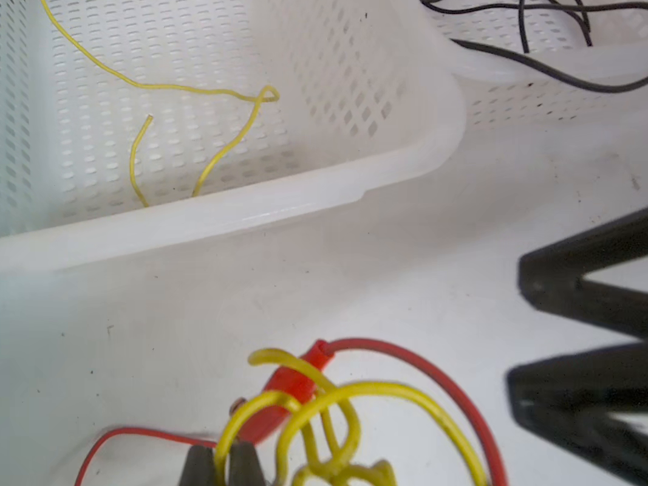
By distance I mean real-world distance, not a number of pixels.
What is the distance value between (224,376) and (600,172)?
0.990ft

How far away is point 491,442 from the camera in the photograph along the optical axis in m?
0.107

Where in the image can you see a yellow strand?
[228, 432]

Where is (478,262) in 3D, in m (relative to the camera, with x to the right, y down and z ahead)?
(0.095, 0.012, 0.299)

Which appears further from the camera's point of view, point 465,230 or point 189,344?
point 465,230

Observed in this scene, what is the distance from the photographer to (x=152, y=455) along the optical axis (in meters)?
0.206

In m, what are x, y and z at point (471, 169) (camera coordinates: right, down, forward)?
(0.101, -0.050, 0.330)

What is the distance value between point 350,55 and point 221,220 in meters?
0.146

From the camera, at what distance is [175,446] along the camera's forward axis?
211mm

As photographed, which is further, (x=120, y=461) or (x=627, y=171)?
(x=627, y=171)

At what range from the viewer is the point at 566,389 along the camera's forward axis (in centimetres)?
10.0

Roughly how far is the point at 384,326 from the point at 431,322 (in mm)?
29

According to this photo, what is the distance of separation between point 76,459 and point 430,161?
22.7 cm

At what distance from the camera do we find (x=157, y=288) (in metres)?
0.241

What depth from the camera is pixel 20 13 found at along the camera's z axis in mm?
276

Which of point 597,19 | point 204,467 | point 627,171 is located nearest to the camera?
point 204,467

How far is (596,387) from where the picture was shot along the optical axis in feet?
0.316

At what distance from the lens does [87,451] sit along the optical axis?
198mm
